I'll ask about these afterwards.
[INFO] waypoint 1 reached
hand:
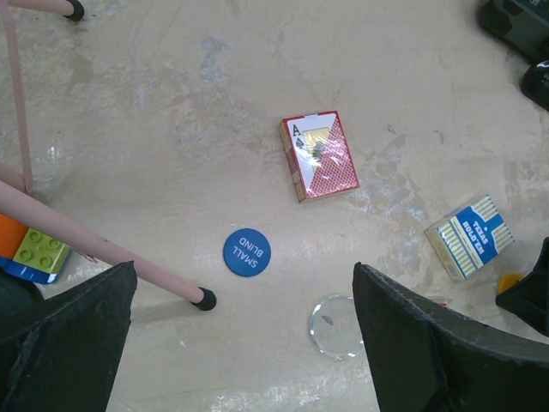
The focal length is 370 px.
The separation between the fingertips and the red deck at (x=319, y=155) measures 266 mm.
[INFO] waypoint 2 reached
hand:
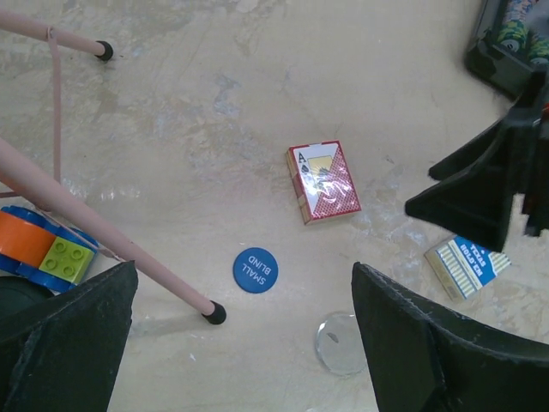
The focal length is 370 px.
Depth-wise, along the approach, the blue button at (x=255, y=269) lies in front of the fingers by 134 mm.
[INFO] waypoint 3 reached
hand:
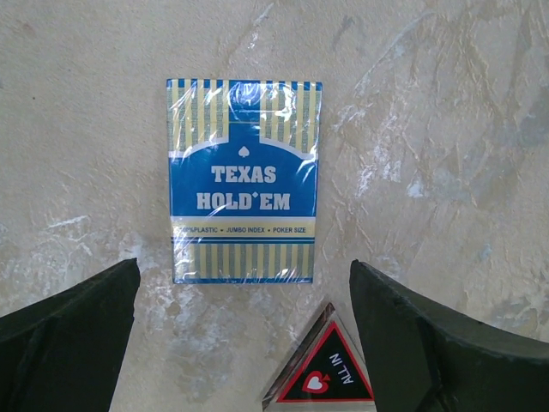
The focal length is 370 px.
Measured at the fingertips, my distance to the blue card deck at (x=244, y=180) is 38 mm.
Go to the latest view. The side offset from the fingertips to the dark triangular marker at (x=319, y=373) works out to 38 mm right.
